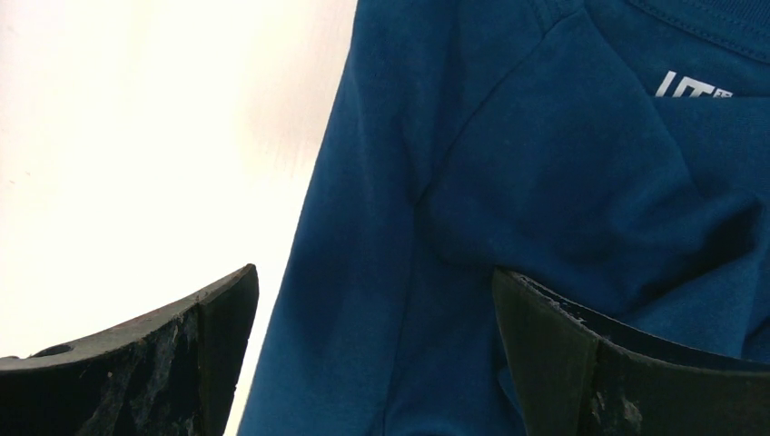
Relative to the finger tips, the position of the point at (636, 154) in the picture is higher.
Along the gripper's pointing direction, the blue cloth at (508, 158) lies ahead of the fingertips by 2.3 cm.
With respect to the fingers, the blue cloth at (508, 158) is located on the right.
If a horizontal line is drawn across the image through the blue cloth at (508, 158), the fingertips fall below it.
